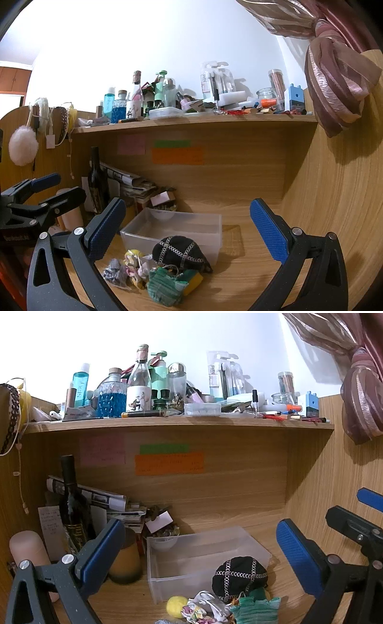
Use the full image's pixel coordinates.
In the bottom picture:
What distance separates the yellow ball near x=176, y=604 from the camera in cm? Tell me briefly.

Roughly 25 cm from the viewpoint.

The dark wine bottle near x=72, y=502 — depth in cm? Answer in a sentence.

The dark wine bottle near x=72, y=502 sits about 29 cm away.

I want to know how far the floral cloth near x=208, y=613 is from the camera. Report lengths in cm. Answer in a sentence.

It's about 21 cm away.

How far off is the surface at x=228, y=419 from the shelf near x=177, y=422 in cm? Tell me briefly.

About 9 cm apart.

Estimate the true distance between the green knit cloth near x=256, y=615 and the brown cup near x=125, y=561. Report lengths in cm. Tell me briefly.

roughly 27 cm

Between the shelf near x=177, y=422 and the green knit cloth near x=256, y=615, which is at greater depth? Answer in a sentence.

The shelf is further.

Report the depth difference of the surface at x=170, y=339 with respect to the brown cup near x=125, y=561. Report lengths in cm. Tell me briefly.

Roughly 16 cm farther from the camera.

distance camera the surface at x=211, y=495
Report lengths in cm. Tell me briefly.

Depth: 56 cm.

